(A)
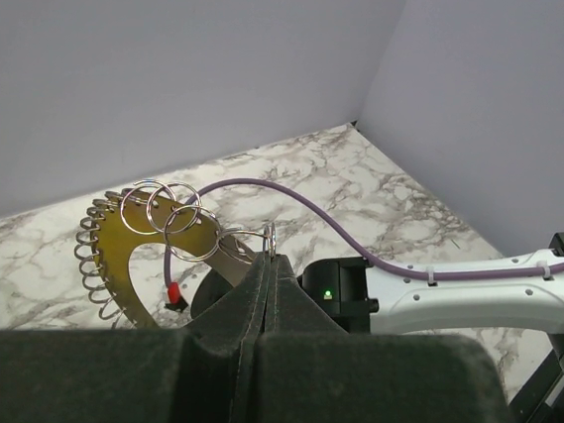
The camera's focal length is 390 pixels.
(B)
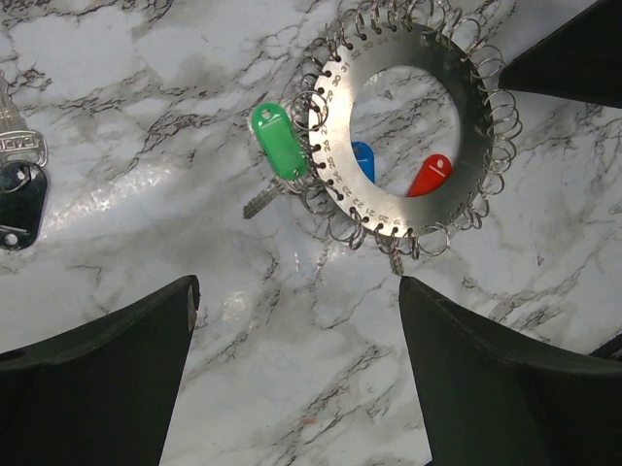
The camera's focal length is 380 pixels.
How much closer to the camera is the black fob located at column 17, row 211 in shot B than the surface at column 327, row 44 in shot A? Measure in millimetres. 640 mm
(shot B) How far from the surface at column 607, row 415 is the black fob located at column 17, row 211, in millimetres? 249 mm
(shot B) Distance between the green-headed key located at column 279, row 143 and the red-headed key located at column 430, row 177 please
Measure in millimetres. 108 mm
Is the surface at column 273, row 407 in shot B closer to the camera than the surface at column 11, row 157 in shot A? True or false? True
